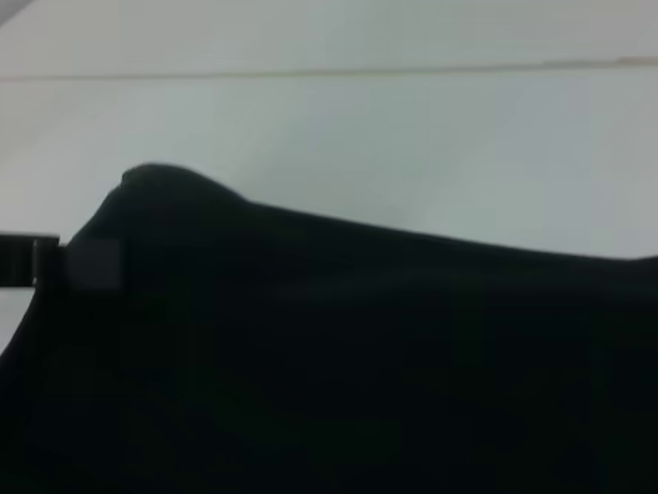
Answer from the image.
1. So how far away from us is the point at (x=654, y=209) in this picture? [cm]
roughly 30.2 cm
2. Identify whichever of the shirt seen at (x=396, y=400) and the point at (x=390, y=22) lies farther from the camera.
the point at (x=390, y=22)
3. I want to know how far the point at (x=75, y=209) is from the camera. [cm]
roughly 46.6 cm
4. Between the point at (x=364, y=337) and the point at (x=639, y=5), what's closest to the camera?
the point at (x=364, y=337)
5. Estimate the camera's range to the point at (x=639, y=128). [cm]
roughly 33.8 cm
